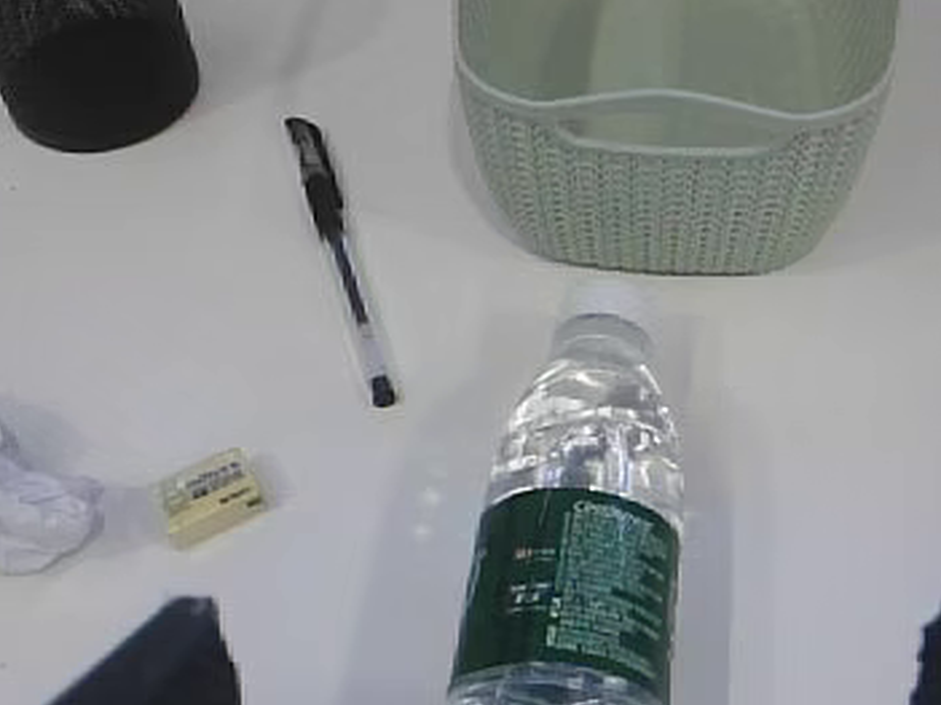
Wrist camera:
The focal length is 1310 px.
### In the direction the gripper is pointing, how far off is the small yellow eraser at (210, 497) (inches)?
10.7 in

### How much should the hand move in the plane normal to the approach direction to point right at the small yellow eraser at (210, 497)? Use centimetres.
left 11.1 cm and down 14.4 cm

